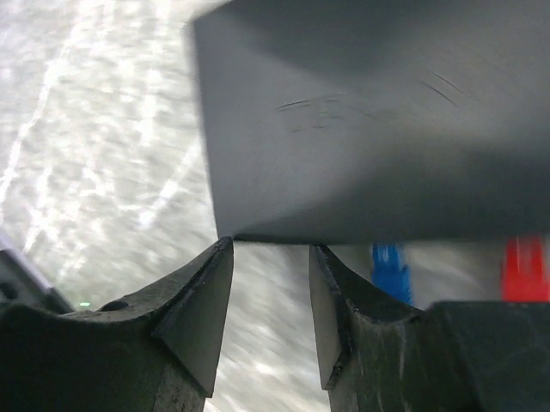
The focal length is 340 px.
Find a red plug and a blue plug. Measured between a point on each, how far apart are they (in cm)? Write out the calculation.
Red plug: at (526, 283), depth ≈ 11.4 cm
Blue plug: at (390, 270), depth ≈ 13.7 cm
Gap in the image plane ≈ 3.9 cm
Depth gap = 13.7 − 11.4 = 2.3 cm
Straight-line distance = √(gap in the image plane² + depth gap²) = √(3.9² + 2.3²) = 4.5 cm
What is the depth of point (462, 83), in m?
0.115
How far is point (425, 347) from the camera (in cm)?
3.7
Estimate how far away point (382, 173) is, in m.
0.130
